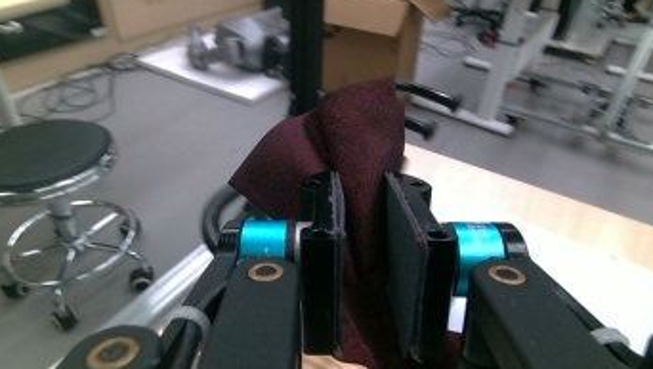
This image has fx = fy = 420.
I want to know how far the spot at x=636, y=125 is from the camera. (Unit: feet) Round it.
7 feet
I want to know how far the spot at x=478, y=155 is from the camera. (Unit: feet) Round it.
6 feet
I want to know how far the spot at x=63, y=322 is from the camera. (Unit: feet) Round it.
3 feet
I want to know how far the spot at x=111, y=127 is from the camera. (Unit: feet) Round it.
6 feet
I want to know how far the spot at x=41, y=251 is from the camera. (Unit: feet) Round it.
4 feet
I want to know how far the spot at x=214, y=46 is from the camera. (Unit: feet) Round it.
7 feet
